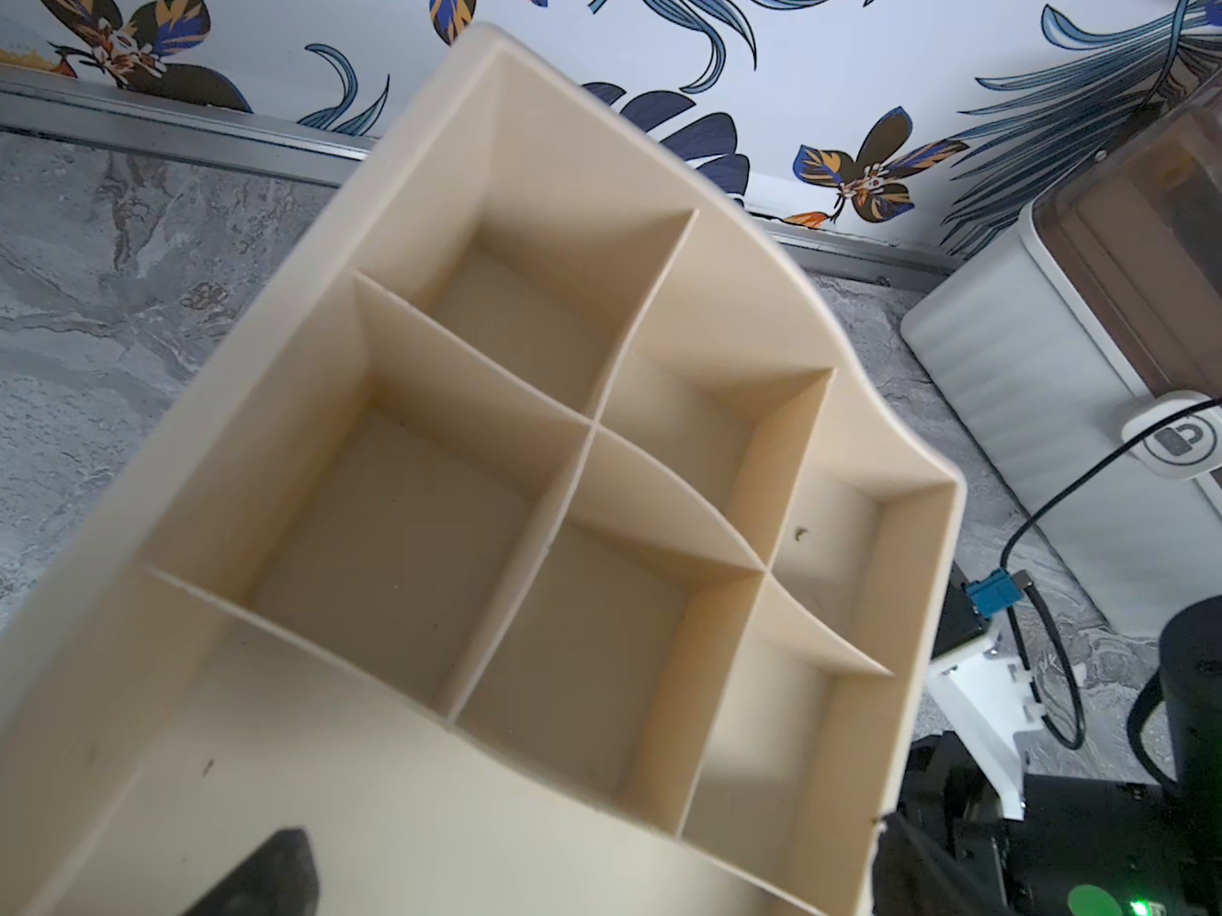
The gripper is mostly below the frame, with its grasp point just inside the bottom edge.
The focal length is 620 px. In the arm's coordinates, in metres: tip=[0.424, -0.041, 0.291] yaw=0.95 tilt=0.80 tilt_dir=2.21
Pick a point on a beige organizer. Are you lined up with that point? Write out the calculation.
Beige organizer: pixel (676, 575)
Where the gripper would land if it went straight down: (535, 814)
Offset right in the picture ~ 0.034 m
Offset up in the picture ~ 0.052 m
Picture right, in the arm's axes = (cos(yaw), sin(yaw)) = (cos(0.95), sin(0.95)) = (0.582, 0.813)
Picture up, in the arm's axes = (-sin(yaw), cos(yaw)) = (-0.813, 0.582)
Move = offset right * picture right + offset up * picture up = 0.034 * (0.582, 0.813) + 0.052 * (-0.813, 0.582) = (-0.022, 0.058) m
Goal = tip + move = (0.424, -0.041) + (-0.022, 0.058) = (0.402, 0.017) m
Distance to move = sqrt((-0.022)**2 + 0.058**2) = 0.062 m
Lined up (within 0.02 m)? 0.062 >= 0.02, so no
